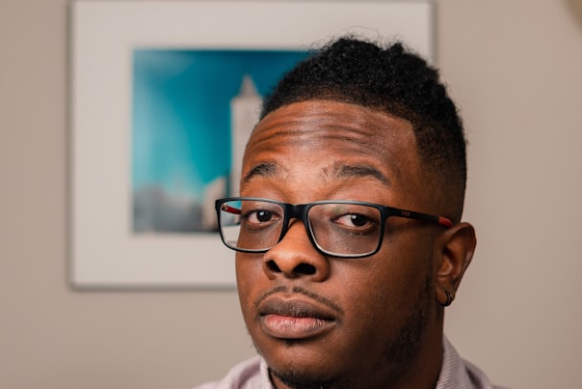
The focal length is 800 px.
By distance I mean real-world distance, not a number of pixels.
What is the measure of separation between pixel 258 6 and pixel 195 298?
76 centimetres

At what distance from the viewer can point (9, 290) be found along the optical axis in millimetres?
2066

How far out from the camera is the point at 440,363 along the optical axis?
128 centimetres

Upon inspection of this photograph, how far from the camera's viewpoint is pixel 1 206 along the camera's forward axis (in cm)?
208

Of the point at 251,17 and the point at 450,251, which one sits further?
the point at 251,17

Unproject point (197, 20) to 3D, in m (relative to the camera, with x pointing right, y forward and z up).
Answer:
(-0.24, 2.09, 0.44)

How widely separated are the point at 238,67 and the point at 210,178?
292 millimetres

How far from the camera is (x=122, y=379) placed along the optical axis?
6.75 feet

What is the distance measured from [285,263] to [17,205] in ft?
3.95

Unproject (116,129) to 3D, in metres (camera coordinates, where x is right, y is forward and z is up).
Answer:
(-0.45, 2.07, 0.16)

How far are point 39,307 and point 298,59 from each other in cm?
91

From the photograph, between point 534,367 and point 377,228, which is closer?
point 377,228

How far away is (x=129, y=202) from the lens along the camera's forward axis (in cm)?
206

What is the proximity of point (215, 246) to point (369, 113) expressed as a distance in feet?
3.13

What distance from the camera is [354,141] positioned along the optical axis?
116cm

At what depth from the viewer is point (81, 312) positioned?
6.76 ft

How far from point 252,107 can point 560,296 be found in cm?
93

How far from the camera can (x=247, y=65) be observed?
2078 mm

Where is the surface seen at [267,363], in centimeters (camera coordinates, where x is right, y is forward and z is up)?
(-3, 118, -25)

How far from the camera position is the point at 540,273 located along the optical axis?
6.76 feet

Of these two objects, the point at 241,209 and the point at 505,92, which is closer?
the point at 241,209
